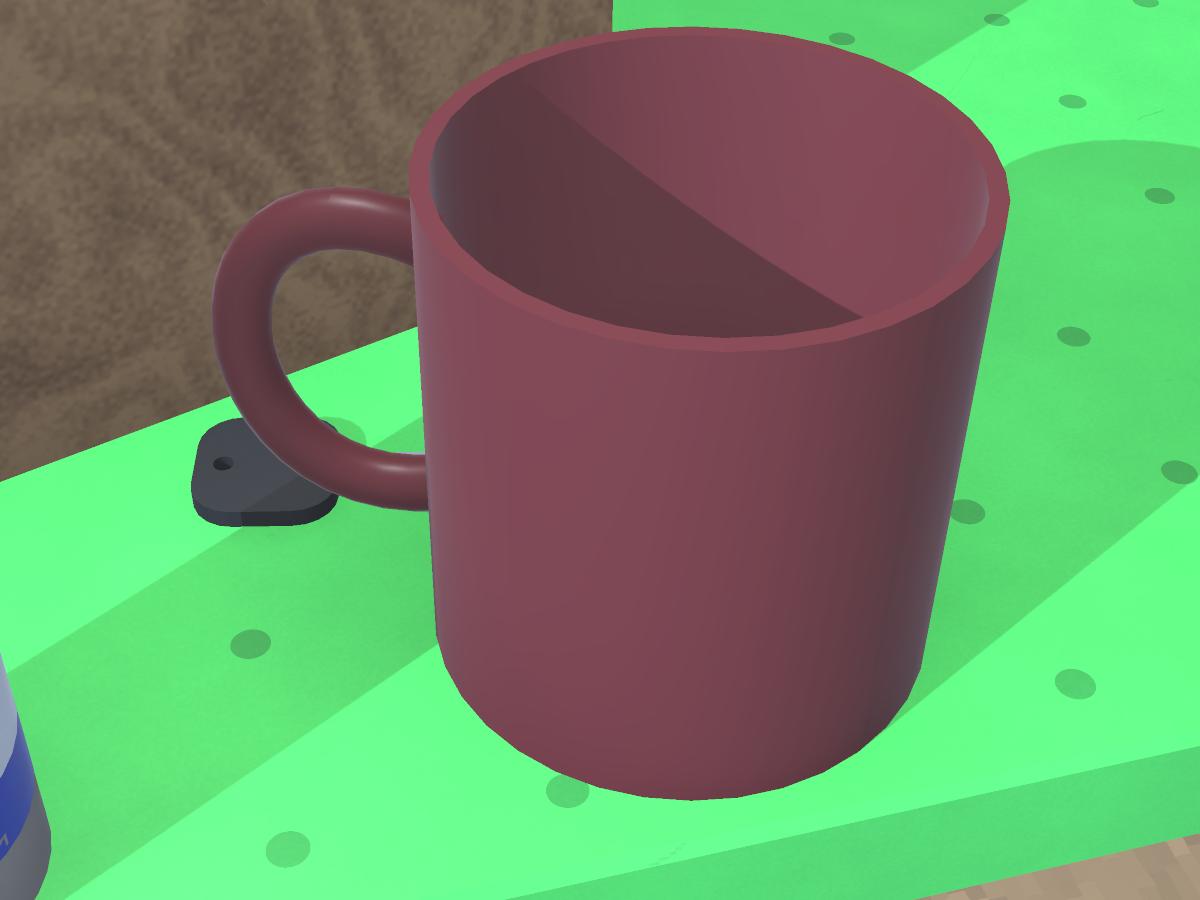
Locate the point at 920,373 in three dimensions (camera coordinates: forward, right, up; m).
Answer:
(0.251, 0.044, 0.010)

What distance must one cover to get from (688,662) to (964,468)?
0.106m

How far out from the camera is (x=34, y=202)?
1.052 ft

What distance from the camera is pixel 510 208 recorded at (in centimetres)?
30.5

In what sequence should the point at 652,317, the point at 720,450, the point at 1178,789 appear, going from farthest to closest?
1. the point at 652,317
2. the point at 1178,789
3. the point at 720,450

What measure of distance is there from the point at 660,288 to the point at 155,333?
0.324 feet

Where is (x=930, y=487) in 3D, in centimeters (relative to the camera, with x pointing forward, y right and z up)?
(27.2, 4.9, -0.6)

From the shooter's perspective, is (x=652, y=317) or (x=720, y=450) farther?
(x=652, y=317)

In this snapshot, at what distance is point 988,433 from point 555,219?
106 millimetres

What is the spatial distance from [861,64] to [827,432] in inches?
2.98

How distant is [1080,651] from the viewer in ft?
1.054

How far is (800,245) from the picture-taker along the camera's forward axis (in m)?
0.320

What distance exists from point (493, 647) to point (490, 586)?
14mm

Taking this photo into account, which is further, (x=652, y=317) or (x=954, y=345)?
(x=652, y=317)

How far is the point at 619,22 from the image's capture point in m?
0.495

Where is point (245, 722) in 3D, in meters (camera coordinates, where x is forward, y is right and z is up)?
(0.306, -0.059, -0.046)

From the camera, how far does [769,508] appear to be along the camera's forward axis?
254 millimetres

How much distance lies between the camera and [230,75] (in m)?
0.329

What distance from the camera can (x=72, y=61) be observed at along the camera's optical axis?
12.19 inches

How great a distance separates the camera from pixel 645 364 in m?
0.238

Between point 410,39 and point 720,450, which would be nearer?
point 720,450

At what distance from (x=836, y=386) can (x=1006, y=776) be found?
9.2cm

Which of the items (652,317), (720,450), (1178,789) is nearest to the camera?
(720,450)
